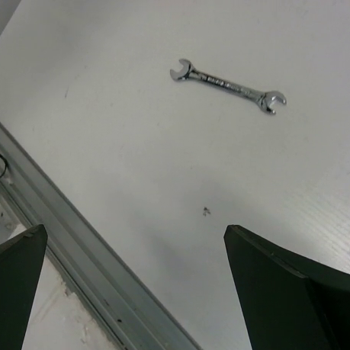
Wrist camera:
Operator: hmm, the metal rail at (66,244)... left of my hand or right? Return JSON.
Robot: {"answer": "left"}
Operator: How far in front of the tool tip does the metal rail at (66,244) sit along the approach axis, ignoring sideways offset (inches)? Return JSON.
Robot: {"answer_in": 5.7}
